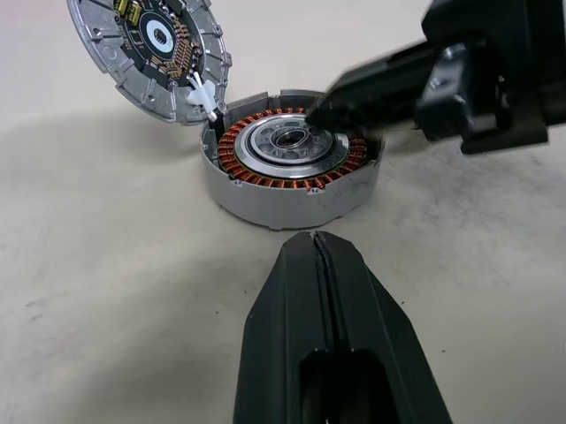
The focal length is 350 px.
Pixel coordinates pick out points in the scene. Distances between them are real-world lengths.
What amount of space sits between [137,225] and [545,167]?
22.4cm

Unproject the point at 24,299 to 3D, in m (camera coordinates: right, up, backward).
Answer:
(-0.108, -0.037, -0.143)

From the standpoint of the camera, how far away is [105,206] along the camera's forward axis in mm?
182

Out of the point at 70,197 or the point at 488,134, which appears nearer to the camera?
the point at 488,134

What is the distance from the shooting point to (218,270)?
0.15m

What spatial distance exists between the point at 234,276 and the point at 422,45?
4.79 inches

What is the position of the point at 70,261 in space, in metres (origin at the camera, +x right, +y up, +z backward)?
(-0.097, -0.022, -0.157)

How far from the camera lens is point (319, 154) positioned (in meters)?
0.17

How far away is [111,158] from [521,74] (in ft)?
0.68

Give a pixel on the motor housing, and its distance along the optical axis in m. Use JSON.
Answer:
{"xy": [290, 177], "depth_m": 0.160}

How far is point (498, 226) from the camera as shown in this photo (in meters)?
0.16

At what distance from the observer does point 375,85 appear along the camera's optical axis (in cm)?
14.4

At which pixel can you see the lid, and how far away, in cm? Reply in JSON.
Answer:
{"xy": [149, 53], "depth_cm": 16.6}

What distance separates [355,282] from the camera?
0.07m

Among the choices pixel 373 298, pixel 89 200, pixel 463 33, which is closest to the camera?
pixel 373 298

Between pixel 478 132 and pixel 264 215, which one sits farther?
pixel 264 215

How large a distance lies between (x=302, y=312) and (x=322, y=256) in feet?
0.06

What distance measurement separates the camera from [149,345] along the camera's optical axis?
128mm

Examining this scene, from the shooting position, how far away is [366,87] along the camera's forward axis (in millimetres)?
146
